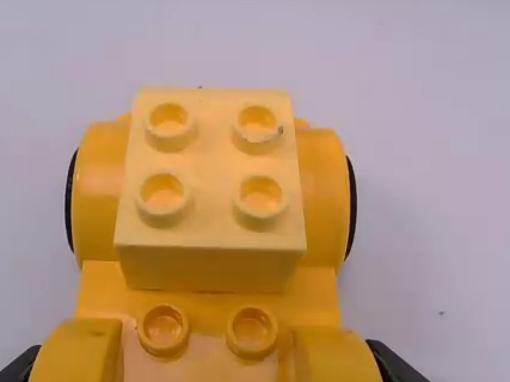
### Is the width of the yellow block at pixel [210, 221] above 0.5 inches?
Yes.

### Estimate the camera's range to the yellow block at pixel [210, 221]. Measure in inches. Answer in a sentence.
The image puts the yellow block at pixel [210, 221] at a depth of 3.2 inches.

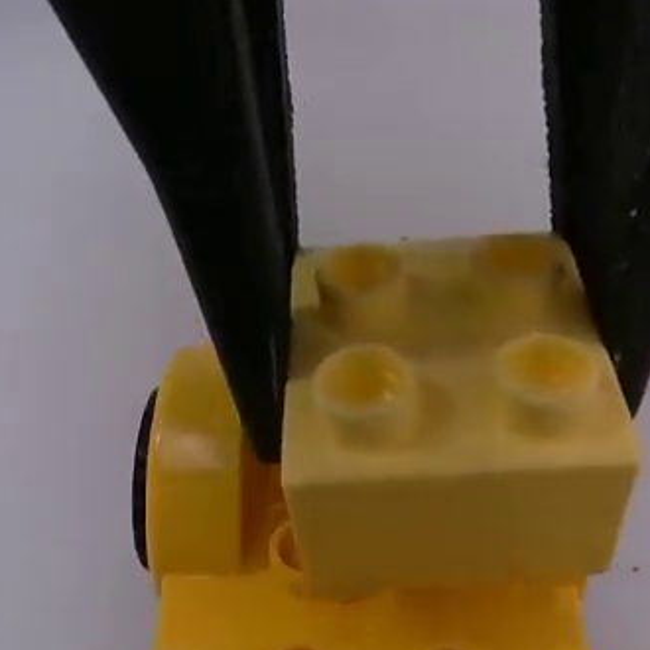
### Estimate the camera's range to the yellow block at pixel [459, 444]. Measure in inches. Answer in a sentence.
The image puts the yellow block at pixel [459, 444] at a depth of 3.0 inches.

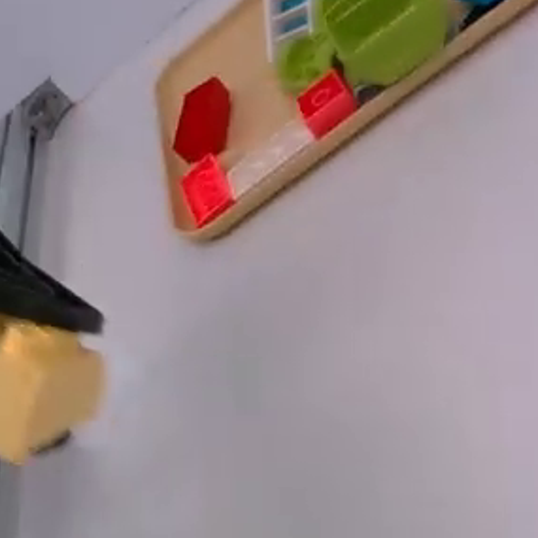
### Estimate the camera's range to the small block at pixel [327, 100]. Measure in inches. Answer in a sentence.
The image puts the small block at pixel [327, 100] at a depth of 16.8 inches.

